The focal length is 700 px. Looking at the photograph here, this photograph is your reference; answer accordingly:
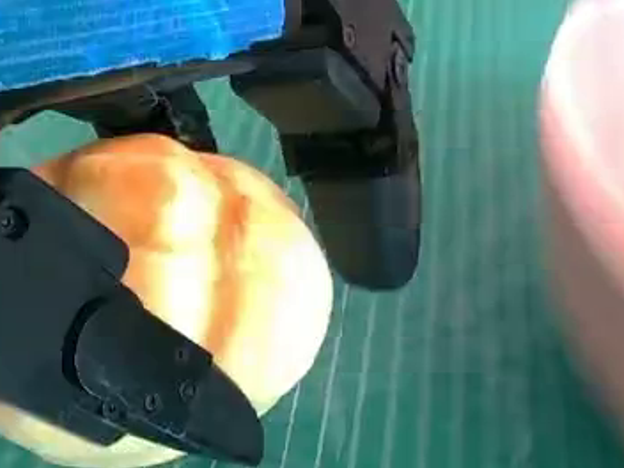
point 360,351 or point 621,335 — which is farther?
point 360,351

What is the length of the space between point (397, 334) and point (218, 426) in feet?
0.43

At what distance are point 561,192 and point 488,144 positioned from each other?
0.481ft

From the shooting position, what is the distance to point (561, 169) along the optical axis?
0.15 m

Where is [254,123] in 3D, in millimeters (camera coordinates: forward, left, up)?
(298, 25, 48)

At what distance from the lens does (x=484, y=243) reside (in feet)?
0.85

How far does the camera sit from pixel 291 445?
8.14 inches

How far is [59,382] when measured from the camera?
8.7cm

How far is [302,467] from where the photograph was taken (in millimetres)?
203

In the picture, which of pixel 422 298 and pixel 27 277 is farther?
pixel 422 298

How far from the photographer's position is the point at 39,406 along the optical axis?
85mm

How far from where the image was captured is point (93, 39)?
6.5 cm

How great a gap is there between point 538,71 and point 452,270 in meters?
0.13

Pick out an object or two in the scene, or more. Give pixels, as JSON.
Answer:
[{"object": "pale round bun", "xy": [163, 291]}]

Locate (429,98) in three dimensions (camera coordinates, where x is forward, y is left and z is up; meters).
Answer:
(0.312, -0.053, 0.061)

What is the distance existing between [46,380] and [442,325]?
168 mm

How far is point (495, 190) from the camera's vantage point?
27.7cm
